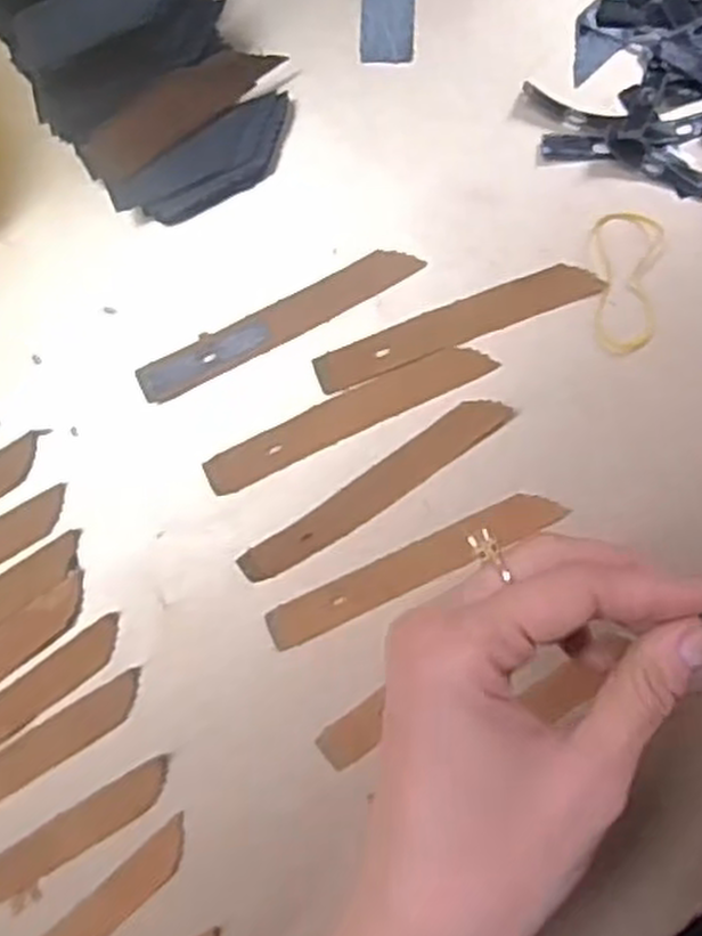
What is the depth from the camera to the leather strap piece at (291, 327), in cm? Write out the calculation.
Edges: (140, 391), (412, 255)
Physical span parallel to the image plane ≈ 12.7 cm
Span in pixels = √((412 − 140)² + (391 − 255)²) = 304 px
Focal length ≈ 890 px
Distance from the camera = focal length × physical span / span in pixels = 890 × 12.7 / 304 = 37.2 cm
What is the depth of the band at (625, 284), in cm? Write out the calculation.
Edges: (624, 211), (623, 357)
Physical span parallel to the image plane ≈ 6.2 cm
Span in pixels = √((624 − 623)² + (357 − 211)²) = 146 px
Distance from the camera = focal length × physical span / span in pixels = 890 × 6.2 / 146 = 37.8 cm
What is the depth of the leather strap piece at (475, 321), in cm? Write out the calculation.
Edges: (317, 377), (594, 273)
Physical span parallel to the image plane ≈ 12.4 cm
Span in pixels = √((594 − 317)² + (377 − 273)²) = 296 px
Distance from the camera = focal length × physical span / span in pixels = 890 × 12.4 / 296 = 37.3 cm
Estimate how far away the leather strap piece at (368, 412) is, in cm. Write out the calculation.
Edges: (207, 481), (481, 353)
Physical span parallel to the image plane ≈ 12.6 cm
Span in pixels = √((481 − 207)² + (481 − 353)²) = 302 px
Distance from the camera = focal length × physical span / span in pixels = 890 × 12.6 / 302 = 37.1 cm
